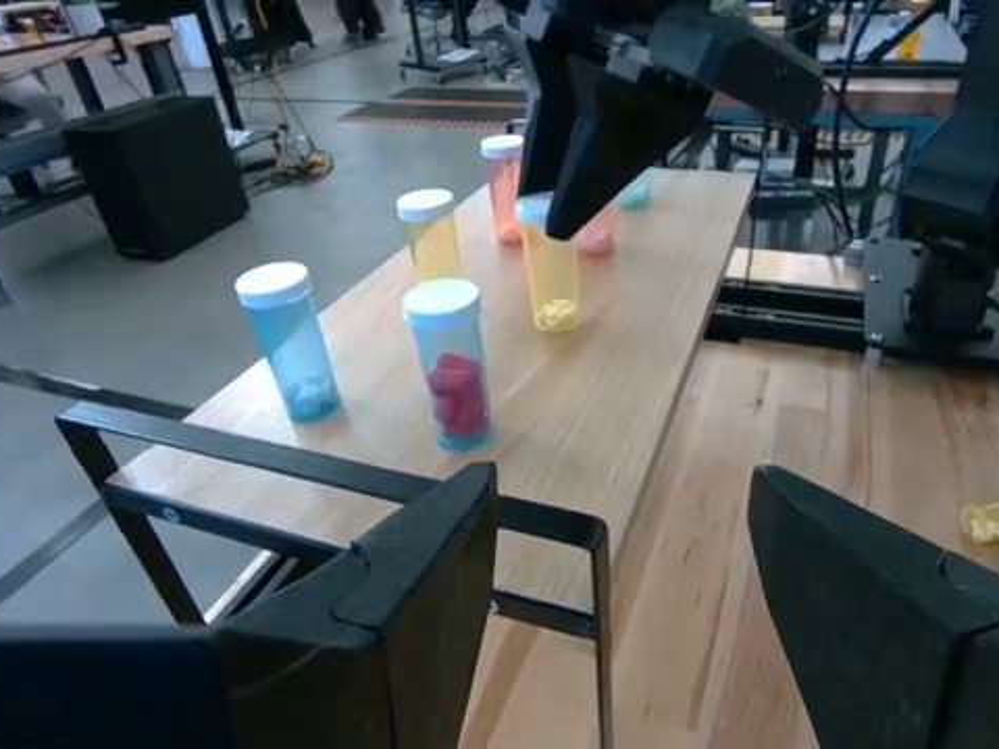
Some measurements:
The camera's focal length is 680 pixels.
**Is the blue-filled bottle seen at 290,342 farther from the gripper's fingertips than 0.3 metres, taking the shortest straight path?**
No.

**Would the yellow bottle seen at 552,281 be close enough for the gripper if its fingertips can move just 0.1 metres?**
No.

